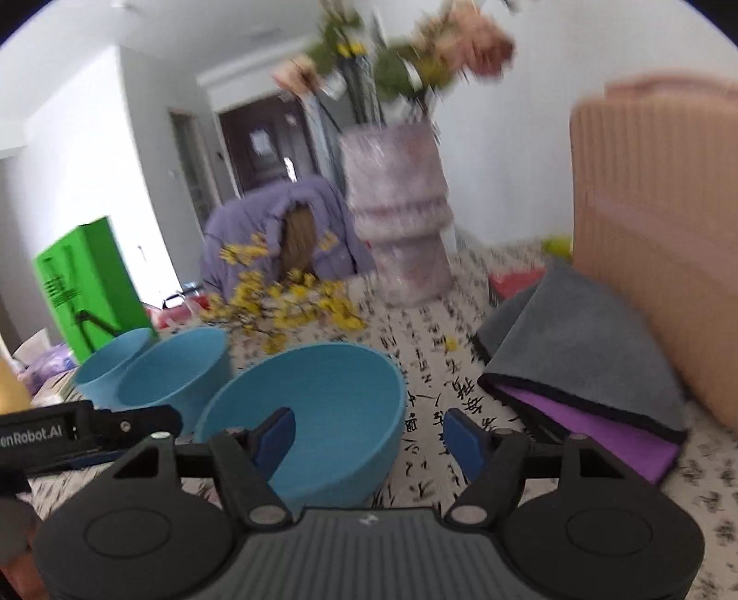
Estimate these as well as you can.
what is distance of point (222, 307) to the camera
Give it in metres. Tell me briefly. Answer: Seen from the camera, point (222, 307) lies at a depth of 0.51 m.
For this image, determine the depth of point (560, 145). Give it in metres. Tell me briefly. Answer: Looking through the camera, point (560, 145) is about 0.51 m away.
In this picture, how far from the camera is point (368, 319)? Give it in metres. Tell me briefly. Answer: The distance from the camera to point (368, 319) is 0.46 m.
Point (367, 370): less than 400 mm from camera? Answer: yes
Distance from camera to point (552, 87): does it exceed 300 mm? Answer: yes
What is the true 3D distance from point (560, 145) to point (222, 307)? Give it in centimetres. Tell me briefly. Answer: The straight-line distance between point (560, 145) and point (222, 307) is 68 cm.
